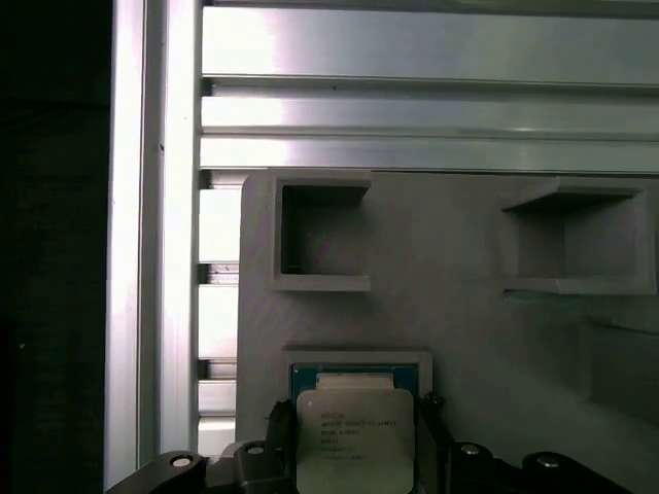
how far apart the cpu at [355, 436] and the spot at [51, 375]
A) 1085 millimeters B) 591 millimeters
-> A
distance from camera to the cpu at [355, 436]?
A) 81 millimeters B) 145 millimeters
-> B
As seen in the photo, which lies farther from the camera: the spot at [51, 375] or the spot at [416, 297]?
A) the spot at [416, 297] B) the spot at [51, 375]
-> B
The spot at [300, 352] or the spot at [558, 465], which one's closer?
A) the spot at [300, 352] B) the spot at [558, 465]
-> B
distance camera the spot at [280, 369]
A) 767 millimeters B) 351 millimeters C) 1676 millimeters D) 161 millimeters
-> D
